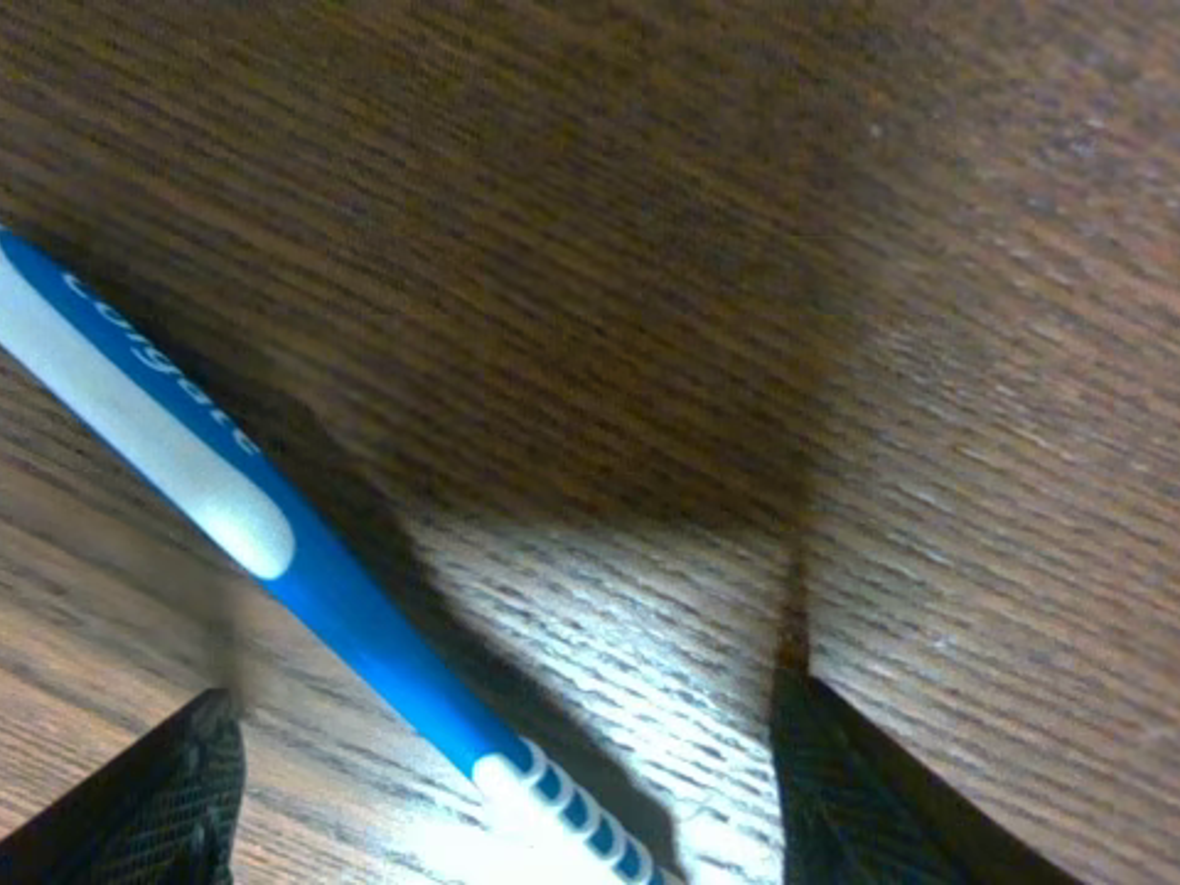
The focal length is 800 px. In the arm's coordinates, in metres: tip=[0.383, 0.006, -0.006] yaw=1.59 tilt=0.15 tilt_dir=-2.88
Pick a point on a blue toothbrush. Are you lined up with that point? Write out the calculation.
Blue toothbrush: at (23, 296)
Where the gripper would land: (475, 732)
Error right in the image ≈ -0.044 m
Error up in the image ≈ 0.052 m
Image right, in the arm's axes = (cos(yaw), sin(yaw)) = (cos(1.59), sin(1.59)) = (-0.019, 1.000)
Image up, in the arm's axes = (-sin(yaw), cos(yaw)) = (-1.000, -0.019)
Move = error right · image right + error up · image up = -0.044 · (-0.019, 1.000) + 0.052 · (-1.000, -0.019) = (-0.051, -0.045) m
New position = tip + move = (0.383, 0.006) + (-0.051, -0.045) = (0.332, -0.039) m
Length of the move = √((-0.051)² + (-0.045)²) = 0.068 m
Lined up (within 0.02 m)? 0.068 ≥ 0.02, so no
